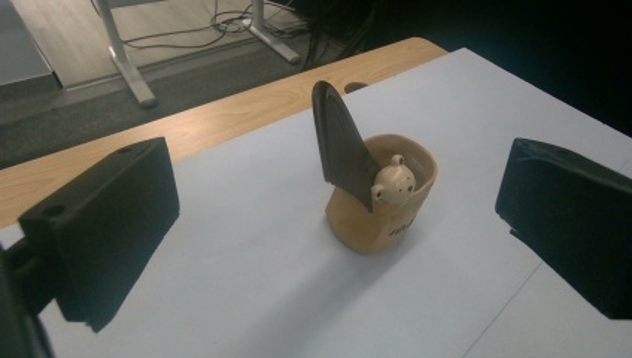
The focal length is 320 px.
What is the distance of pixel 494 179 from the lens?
0.374 m

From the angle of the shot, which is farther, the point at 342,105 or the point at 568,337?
the point at 568,337

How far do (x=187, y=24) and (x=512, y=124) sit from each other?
1872 mm

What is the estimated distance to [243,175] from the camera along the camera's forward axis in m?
0.335

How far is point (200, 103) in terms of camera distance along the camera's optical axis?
1381 millimetres

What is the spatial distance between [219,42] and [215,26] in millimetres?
183

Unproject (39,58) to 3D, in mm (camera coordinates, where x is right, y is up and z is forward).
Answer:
(-1054, 458, 1223)

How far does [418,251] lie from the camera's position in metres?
0.300

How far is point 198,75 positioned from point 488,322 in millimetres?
1548

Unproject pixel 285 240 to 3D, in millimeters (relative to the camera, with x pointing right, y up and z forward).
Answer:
(-28, -55, 291)

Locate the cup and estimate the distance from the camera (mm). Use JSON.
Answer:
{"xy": [383, 217], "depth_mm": 248}

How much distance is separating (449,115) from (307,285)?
0.317m

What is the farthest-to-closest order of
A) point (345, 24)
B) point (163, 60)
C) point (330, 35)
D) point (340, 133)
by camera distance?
point (330, 35), point (345, 24), point (163, 60), point (340, 133)

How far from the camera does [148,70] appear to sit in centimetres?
149.0

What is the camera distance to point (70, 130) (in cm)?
119.6

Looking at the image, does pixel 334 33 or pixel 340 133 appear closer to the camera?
pixel 340 133

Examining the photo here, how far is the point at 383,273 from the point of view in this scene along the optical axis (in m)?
0.281

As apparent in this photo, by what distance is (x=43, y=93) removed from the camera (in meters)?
1.297
